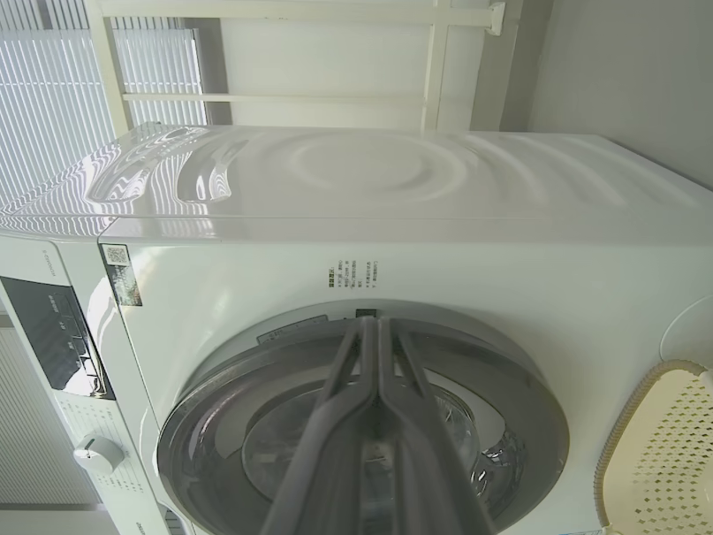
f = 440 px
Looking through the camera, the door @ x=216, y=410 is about 44.4 cm away.
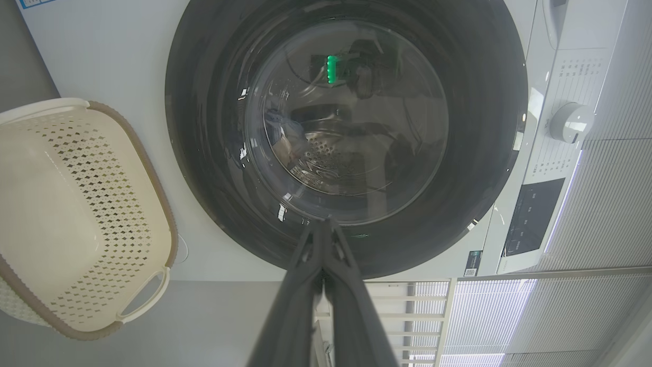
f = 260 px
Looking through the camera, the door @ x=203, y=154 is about 39.4 cm away.
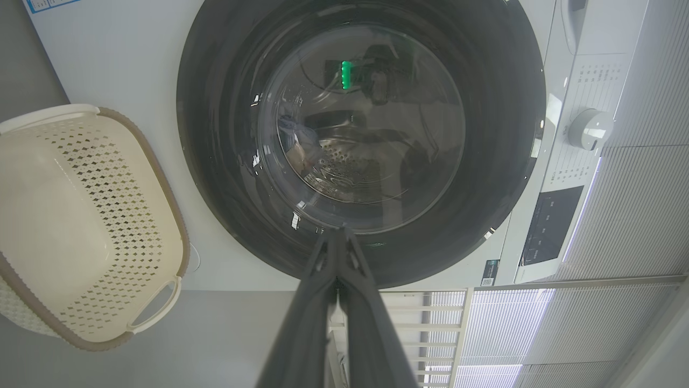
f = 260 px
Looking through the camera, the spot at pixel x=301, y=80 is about 35.5 cm away.
